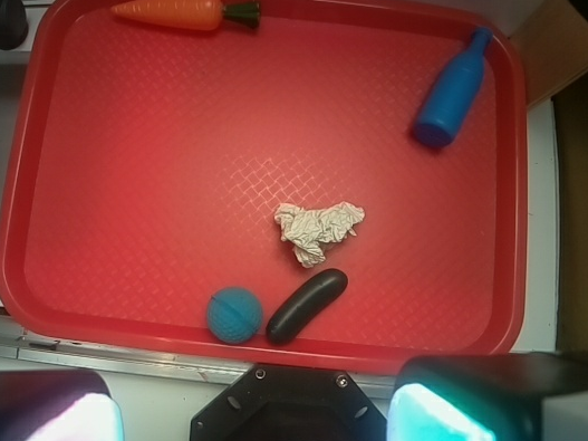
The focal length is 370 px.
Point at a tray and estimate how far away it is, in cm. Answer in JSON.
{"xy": [126, 150], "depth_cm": 30.7}
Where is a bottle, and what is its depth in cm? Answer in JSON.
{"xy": [452, 92], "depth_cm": 28.5}
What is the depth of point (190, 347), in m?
0.281
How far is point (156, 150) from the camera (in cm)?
30.6
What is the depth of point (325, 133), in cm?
30.6
